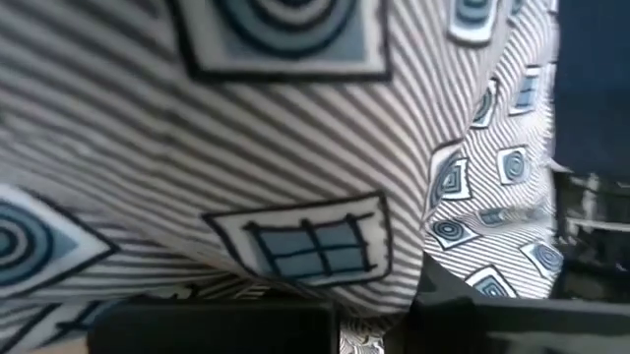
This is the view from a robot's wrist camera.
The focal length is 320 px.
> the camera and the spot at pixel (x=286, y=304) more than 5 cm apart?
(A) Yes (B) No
(B) No
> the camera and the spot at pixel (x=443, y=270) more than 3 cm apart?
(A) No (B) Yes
(B) Yes
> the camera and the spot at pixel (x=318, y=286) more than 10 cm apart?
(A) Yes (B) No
(B) No
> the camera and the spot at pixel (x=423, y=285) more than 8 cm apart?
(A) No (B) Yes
(A) No
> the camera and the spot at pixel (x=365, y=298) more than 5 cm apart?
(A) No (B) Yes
(B) Yes
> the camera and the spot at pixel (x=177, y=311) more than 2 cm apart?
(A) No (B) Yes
(B) Yes
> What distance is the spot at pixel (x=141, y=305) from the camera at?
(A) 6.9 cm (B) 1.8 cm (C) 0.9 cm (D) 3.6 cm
(D) 3.6 cm
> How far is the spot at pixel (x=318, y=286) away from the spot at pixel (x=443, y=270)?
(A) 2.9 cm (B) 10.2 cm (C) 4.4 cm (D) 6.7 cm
(A) 2.9 cm
